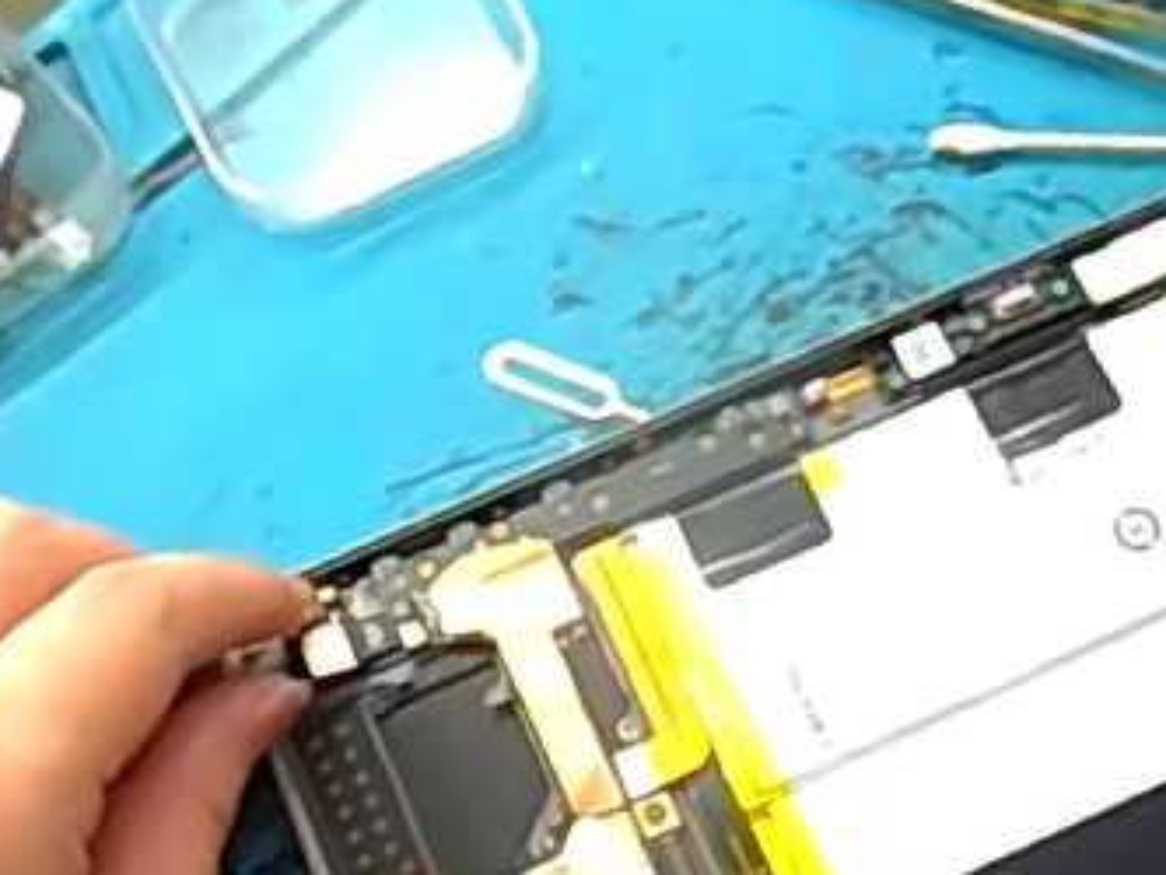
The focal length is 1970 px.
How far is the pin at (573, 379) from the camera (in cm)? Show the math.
Edge pixels: (482, 356), (645, 420)
Real size ≈ 3.1 cm
Apparent size = √((645 − 482)² + (420 − 356)²) = 175 px
Distance from the camera = focal length × real size ÷ apparent size = 1970 × 3.1 ÷ 175 = 34.9 cm
